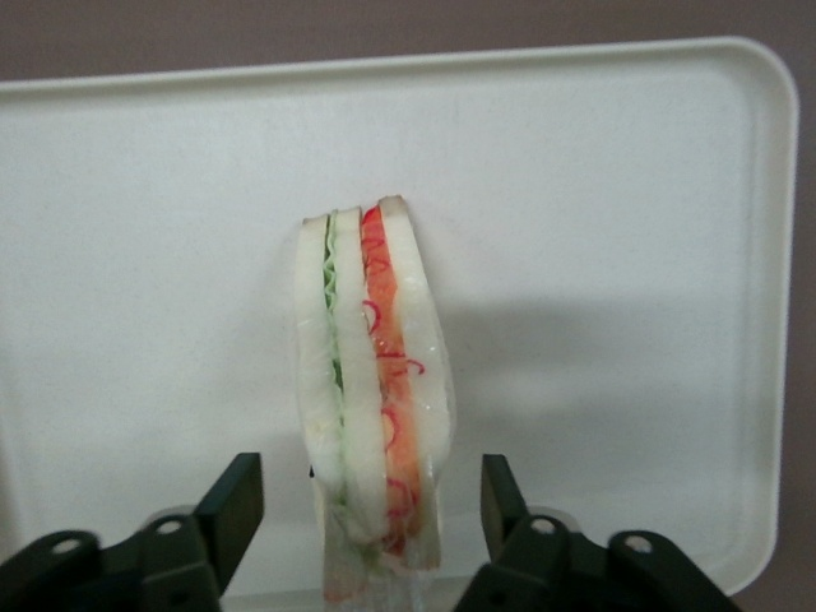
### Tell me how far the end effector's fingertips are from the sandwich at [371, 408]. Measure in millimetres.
24

